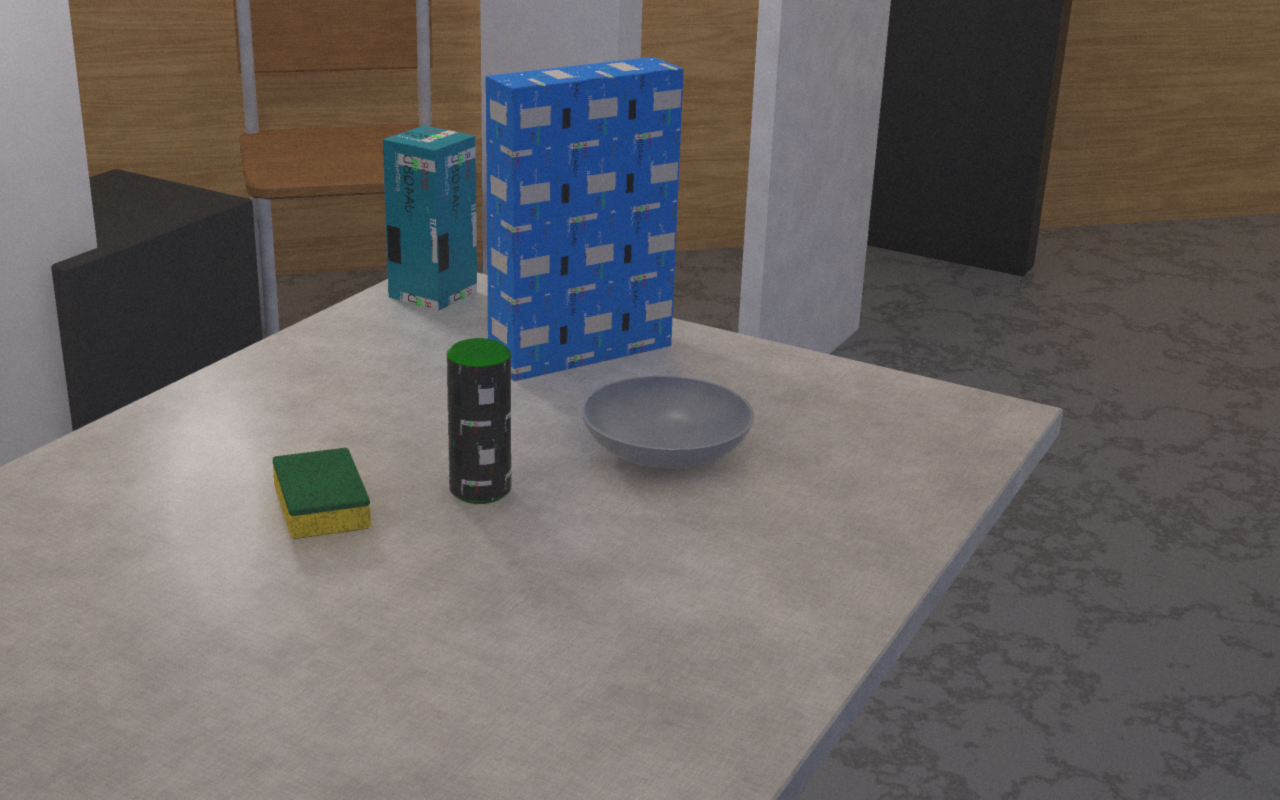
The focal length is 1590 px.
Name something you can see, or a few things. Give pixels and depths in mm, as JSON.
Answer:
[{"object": "box", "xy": [430, 216], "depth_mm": 1700}, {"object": "sponge", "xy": [321, 493], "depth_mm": 1298}]

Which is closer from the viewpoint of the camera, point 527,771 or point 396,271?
point 527,771

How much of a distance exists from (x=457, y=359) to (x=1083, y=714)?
4.811 feet

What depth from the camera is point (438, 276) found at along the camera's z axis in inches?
67.93

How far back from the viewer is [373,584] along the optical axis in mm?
1226

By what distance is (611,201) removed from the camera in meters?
1.561

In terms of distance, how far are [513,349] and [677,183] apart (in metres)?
0.236

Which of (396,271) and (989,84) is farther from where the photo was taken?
(989,84)

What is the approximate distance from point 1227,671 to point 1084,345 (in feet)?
4.396

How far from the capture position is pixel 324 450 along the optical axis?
1.368 m

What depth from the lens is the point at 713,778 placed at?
40.37 inches

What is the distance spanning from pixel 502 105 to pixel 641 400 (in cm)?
30.5

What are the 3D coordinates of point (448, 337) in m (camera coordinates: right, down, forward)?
(-0.202, -0.066, 1.675)

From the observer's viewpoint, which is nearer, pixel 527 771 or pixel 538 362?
pixel 527 771

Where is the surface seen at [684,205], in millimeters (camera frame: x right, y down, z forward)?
(118, -514, 4192)

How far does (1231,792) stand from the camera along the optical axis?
2242 mm

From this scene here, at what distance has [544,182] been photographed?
59.43 inches

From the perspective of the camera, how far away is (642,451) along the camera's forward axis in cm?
137.0
